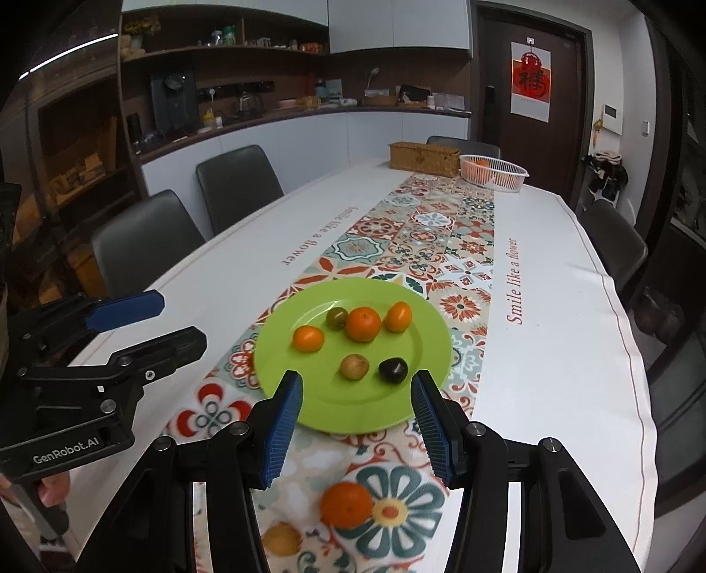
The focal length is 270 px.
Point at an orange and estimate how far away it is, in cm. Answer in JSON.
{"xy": [347, 505], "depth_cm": 15.7}
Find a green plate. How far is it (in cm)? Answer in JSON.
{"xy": [349, 410], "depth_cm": 23.8}
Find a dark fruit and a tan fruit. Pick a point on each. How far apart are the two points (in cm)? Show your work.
Dark fruit: at (393, 369), depth: about 25.7 cm
Tan fruit: at (354, 367), depth: about 26.3 cm
Offset in the image plane: about 3.8 cm
Depth offset = 26.3 - 25.7 = 0.6 cm
Total distance = sqrt(offset in the image plane^2 + depth offset^2) = sqrt(3.8^2 + 0.6^2) = 3.8 cm
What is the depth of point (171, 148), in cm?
72.5
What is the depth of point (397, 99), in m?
1.60
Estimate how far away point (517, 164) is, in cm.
174.9
